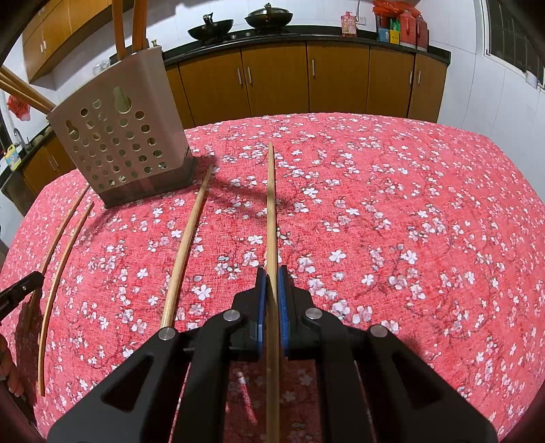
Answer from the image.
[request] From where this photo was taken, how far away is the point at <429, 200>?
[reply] 16.0 cm
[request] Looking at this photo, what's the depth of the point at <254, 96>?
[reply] 113.0 cm
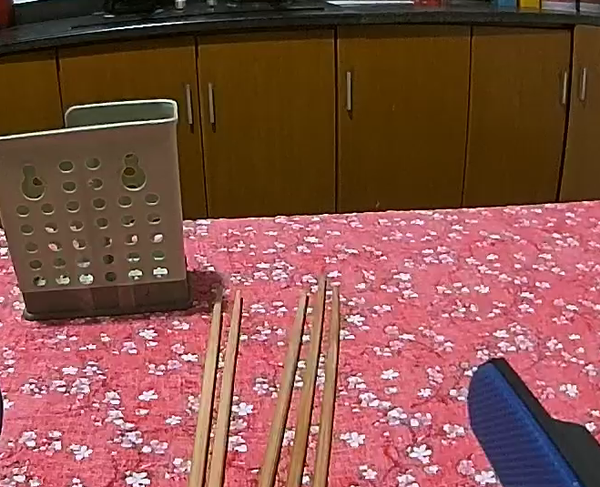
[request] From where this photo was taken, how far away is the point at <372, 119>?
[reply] 158.0 cm
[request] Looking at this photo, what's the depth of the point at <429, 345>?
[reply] 36.8 cm
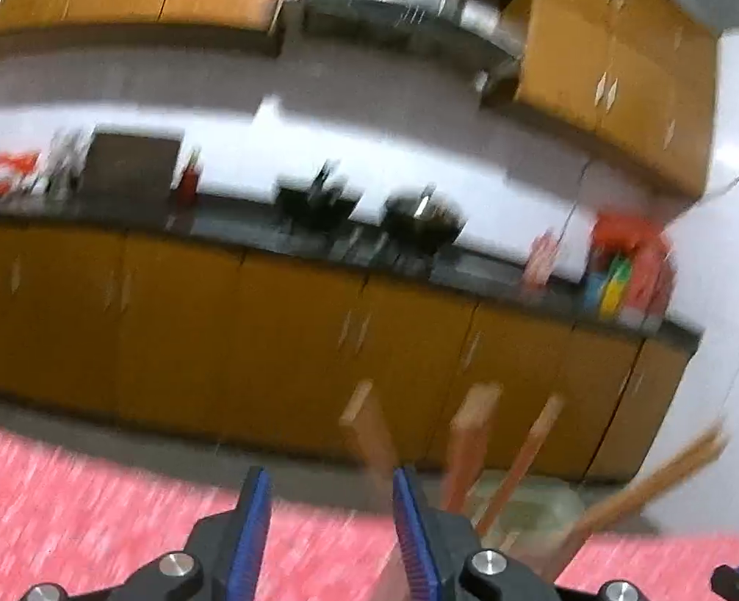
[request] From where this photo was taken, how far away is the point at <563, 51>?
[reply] 149.4 cm
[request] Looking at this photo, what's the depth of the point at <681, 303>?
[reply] 182.5 cm
